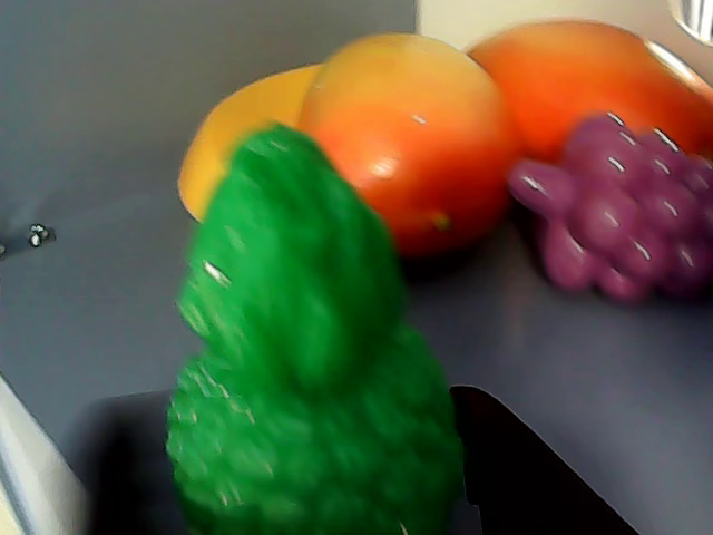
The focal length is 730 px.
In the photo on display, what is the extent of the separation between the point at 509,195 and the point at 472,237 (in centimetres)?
1.4

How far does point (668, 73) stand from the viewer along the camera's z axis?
8.66 inches

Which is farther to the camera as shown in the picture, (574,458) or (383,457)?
(574,458)

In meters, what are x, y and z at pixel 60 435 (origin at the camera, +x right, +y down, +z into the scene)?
(-0.073, 0.039, 0.162)

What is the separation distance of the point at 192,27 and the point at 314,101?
90 mm

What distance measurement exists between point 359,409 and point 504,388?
9.4 cm

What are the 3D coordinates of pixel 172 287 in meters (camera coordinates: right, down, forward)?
(-0.060, 0.007, 0.206)

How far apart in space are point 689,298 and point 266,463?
15.2 cm

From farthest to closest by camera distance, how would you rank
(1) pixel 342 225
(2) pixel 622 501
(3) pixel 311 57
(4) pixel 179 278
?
(3) pixel 311 57 → (4) pixel 179 278 → (2) pixel 622 501 → (1) pixel 342 225

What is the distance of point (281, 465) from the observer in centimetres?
8.3

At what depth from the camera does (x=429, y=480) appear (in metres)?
0.091

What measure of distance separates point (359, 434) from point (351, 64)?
131 millimetres

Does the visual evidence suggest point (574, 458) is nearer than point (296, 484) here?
No

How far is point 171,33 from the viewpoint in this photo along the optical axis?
9.94 inches

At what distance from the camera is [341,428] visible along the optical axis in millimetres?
84

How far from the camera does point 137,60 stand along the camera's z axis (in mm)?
249

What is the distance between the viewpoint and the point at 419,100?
17.6cm

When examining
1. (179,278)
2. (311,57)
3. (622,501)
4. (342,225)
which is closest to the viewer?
(342,225)

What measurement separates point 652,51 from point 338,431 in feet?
0.630

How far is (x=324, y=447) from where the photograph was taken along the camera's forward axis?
8.3cm

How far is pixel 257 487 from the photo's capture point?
84 mm

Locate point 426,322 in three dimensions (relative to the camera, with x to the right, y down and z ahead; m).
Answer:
(0.012, 0.015, 0.192)

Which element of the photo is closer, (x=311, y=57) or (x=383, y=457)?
(x=383, y=457)
